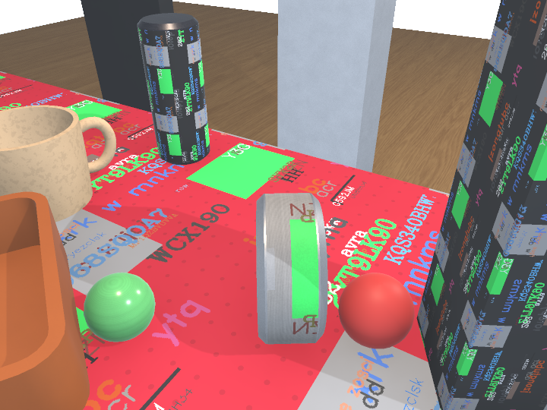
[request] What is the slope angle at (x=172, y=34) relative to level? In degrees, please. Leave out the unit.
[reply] 90
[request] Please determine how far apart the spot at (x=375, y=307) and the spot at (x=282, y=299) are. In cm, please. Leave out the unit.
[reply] 5.5
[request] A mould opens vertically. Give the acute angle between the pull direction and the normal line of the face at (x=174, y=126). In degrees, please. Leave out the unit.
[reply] 90
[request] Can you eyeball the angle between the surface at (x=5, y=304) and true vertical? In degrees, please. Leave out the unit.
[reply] 90
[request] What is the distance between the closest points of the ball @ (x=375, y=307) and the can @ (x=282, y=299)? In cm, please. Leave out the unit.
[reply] 1.2
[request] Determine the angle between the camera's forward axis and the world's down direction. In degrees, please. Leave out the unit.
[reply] 56
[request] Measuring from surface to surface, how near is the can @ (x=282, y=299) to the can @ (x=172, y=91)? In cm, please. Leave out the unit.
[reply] 17.2
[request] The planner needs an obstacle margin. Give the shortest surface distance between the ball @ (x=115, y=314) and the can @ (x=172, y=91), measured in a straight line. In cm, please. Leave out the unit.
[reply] 18.4
